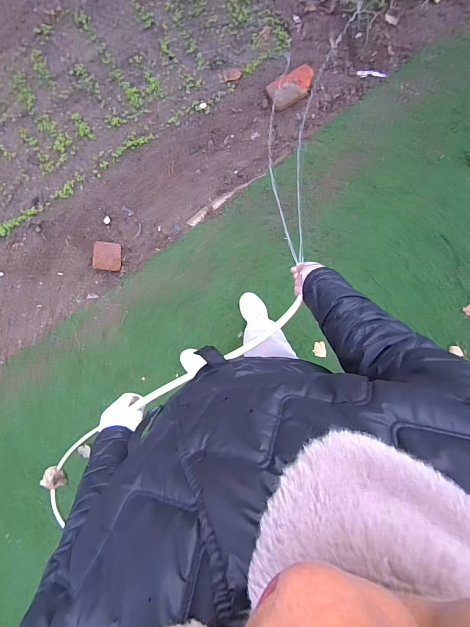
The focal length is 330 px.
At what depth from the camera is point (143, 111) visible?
1332 millimetres

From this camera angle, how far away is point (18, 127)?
1293mm

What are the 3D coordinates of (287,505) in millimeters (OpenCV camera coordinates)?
(26, 97, 181)

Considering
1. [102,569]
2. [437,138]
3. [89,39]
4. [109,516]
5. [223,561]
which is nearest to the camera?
[223,561]

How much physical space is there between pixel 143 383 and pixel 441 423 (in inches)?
51.79

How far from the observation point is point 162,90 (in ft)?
4.390

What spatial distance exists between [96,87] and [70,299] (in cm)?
94.5

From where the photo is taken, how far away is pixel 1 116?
50.68 inches

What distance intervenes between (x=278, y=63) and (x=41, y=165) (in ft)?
3.657

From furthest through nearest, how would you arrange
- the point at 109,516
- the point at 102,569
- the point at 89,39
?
1. the point at 89,39
2. the point at 109,516
3. the point at 102,569

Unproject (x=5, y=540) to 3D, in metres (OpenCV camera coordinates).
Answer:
(-0.991, 0.965, 1.437)

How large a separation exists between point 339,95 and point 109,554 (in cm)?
174.2

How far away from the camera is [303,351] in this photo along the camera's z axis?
4.764 feet

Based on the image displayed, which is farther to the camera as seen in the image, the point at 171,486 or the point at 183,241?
the point at 183,241

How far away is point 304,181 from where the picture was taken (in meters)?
1.441

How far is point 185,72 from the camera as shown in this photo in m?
1.349

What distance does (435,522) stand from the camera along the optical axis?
16.6cm

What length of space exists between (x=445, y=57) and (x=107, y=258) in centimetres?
174.7

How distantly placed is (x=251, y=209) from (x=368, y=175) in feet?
1.807

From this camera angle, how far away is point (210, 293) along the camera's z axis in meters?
1.437

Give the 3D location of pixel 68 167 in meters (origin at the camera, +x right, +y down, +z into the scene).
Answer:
(-0.722, -0.636, 1.320)

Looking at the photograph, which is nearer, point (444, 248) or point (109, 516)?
point (109, 516)

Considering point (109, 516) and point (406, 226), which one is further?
point (406, 226)
